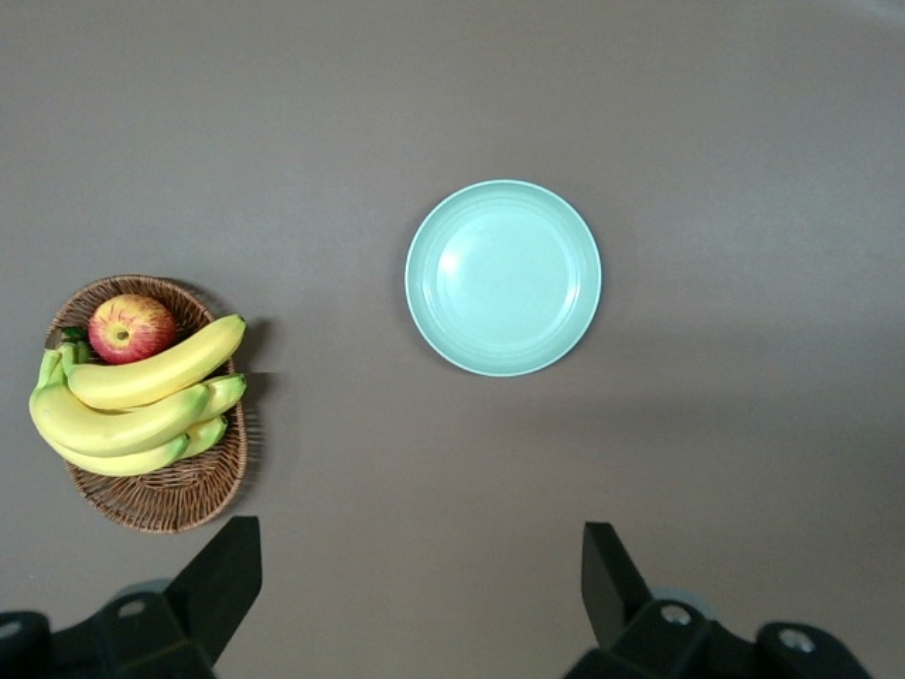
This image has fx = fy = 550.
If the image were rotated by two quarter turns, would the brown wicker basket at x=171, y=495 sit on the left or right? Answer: right
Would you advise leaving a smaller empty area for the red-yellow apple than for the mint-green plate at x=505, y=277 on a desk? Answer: yes
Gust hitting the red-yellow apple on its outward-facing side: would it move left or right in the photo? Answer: right
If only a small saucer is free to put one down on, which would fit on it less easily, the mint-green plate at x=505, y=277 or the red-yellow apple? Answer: the mint-green plate
